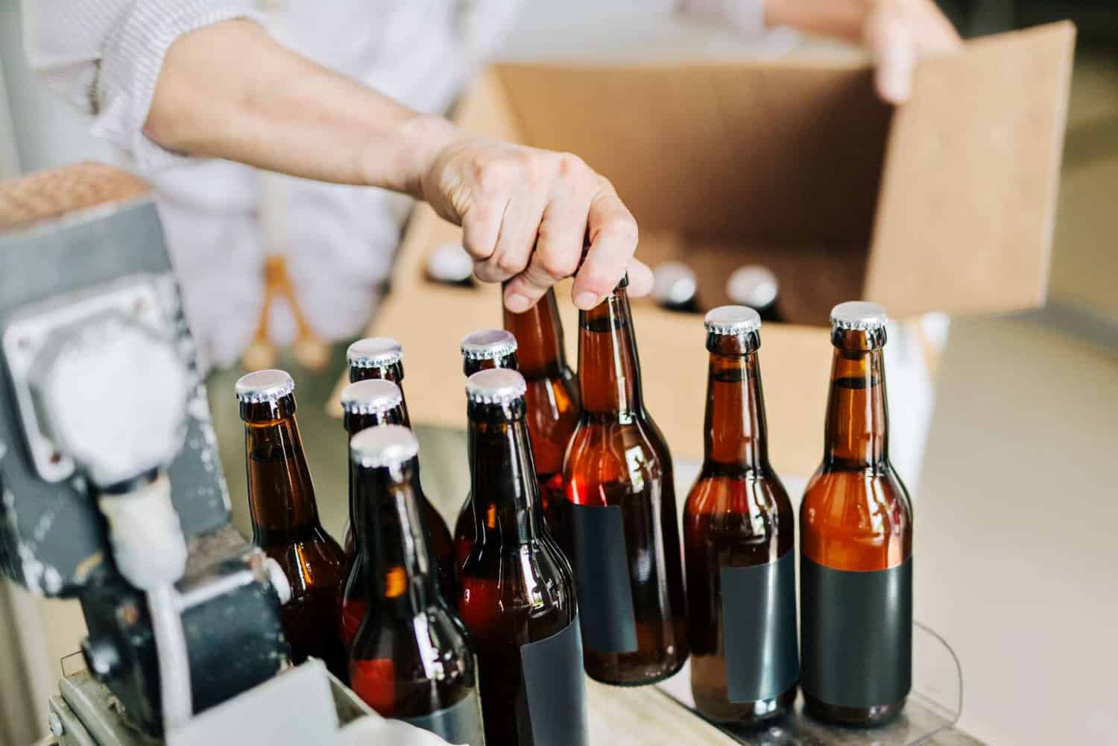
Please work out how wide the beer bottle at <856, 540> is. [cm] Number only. 5.8
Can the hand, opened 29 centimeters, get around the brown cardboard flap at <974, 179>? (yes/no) yes
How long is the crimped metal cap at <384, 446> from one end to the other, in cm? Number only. 3.1
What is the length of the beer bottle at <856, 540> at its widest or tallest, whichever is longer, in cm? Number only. 22.6
